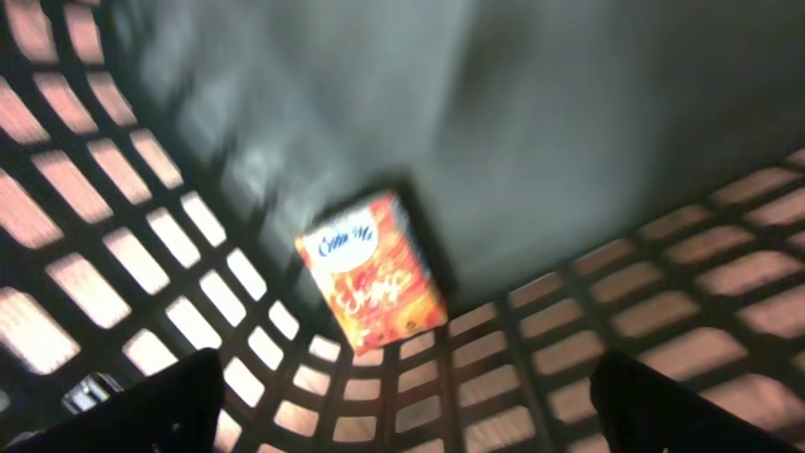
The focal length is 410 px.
With respect to the fingers, the orange tissue pack is located on the left.
Looking down the gripper's axis, the fingertips are behind the orange tissue pack by 105 mm.
